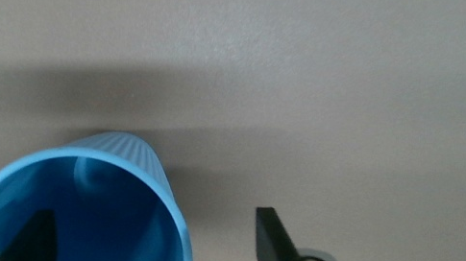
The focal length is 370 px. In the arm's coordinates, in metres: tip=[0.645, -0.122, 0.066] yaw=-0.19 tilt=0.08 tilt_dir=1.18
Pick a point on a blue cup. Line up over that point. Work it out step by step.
Blue cup: at (125, 253)
Spot straight below the gripper: (159, 176)
Error right in the picture ~ -0.017 m
Error up in the picture ~ -0.031 m
Picture right, in the arm's axes = (cos(yaw), sin(yaw)) = (cos(-0.19), sin(-0.19)) = (0.982, -0.189)
Picture up, in the arm's axes = (-sin(yaw), cos(yaw)) = (0.189, 0.982)
Move = error right * picture right + error up * picture up = -0.017 * (0.982, -0.189) + (-0.031) * (0.189, 0.982) = (-0.023, -0.027) m
Goal = tip + move = (0.645, -0.122) + (-0.023, -0.027) = (0.622, -0.149) m
Length of the move = sqrt((-0.023)**2 + (-0.027)**2) = 0.035 m
Already lined up (within 0.02 m)? 0.035 >= 0.02, so no
